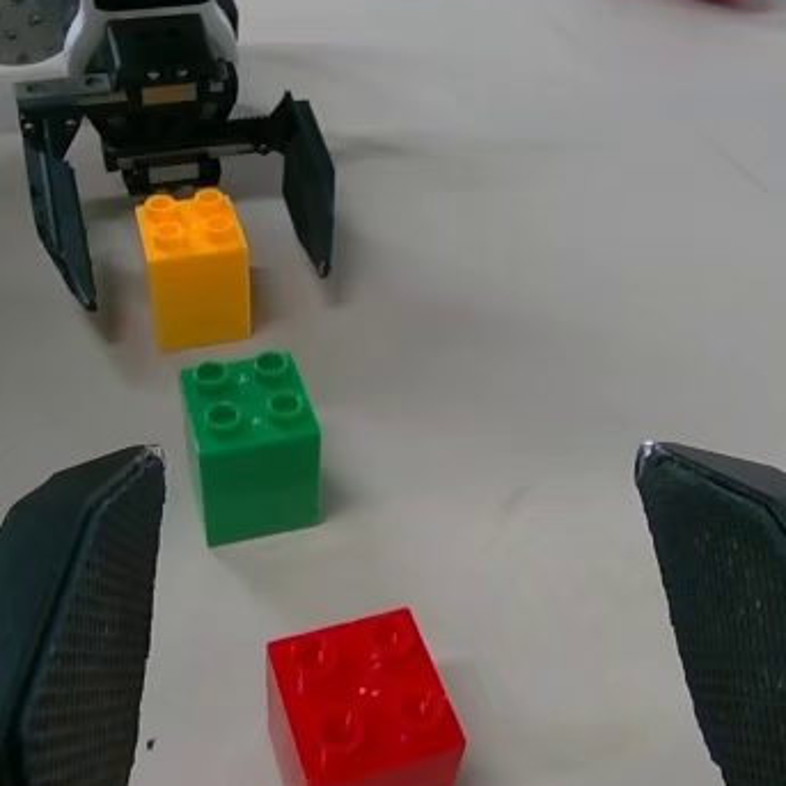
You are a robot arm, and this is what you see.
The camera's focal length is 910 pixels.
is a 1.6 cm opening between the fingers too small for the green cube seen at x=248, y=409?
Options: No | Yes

Yes

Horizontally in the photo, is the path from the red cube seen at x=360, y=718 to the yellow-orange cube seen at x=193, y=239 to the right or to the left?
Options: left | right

left

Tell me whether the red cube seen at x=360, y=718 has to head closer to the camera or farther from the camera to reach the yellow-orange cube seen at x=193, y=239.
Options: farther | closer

farther

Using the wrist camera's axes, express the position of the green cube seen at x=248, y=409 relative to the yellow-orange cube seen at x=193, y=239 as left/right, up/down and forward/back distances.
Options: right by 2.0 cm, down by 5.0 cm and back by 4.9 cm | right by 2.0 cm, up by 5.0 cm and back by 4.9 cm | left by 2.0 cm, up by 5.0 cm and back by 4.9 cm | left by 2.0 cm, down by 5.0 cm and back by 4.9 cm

right by 2.0 cm, down by 5.0 cm and back by 4.9 cm

